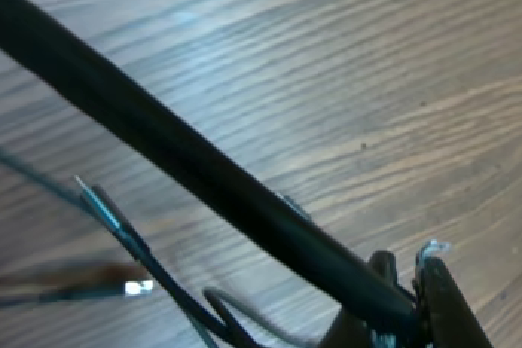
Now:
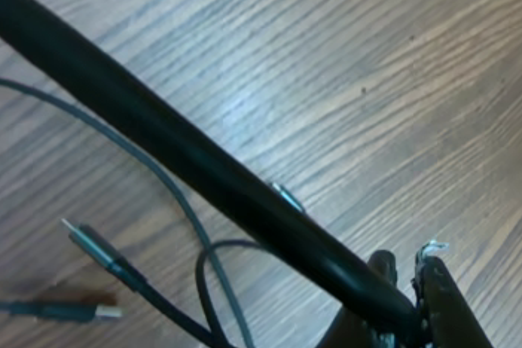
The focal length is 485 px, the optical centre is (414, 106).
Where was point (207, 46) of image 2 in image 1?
[221, 64]
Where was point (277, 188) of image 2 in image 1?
hidden
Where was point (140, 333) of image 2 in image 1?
out of view
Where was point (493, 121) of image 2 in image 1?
[479, 204]
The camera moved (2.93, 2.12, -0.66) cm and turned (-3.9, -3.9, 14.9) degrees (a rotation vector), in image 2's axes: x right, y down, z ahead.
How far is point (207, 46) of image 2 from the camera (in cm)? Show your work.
In image 1: (221, 64)
Lens distortion: small
With the camera's turn undone = (221, 64) rotated by (3.9, 3.9, -14.9) degrees = (249, 78)
Shift in x = 249 − 207 = 42 px
Pixels from centre = 249 − 414 = -165 px
Depth = (focal length × move right − pixels from centre × move ahead) ÷ shift = (485 × 2.93 − (-165) × (-0.66)) ÷ 42 = (1421.05 − 108.9) ÷ 42 = 1312.15 ÷ 42 = 31.2 cm
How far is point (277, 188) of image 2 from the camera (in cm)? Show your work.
In image 1: hidden, so can't triangulate
Depth ≈ 32.0 cm
